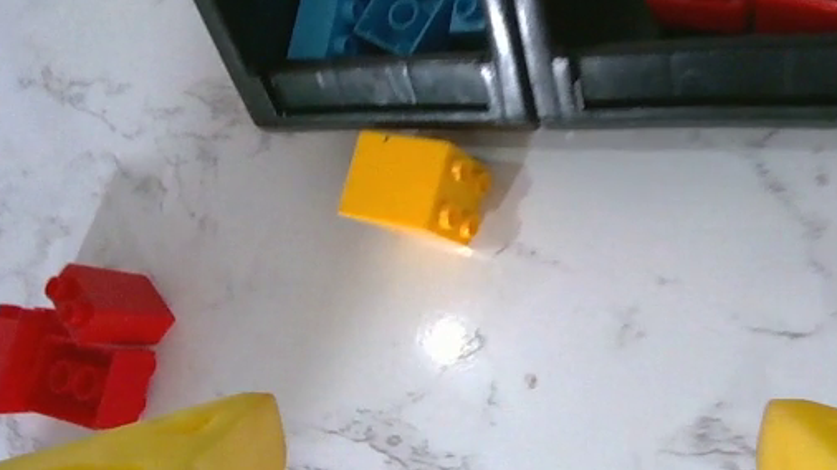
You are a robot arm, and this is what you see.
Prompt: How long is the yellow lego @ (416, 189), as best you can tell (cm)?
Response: 5.1 cm.

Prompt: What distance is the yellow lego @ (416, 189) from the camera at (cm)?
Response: 22.3 cm.

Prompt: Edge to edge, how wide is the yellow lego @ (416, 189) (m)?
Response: 0.033 m.

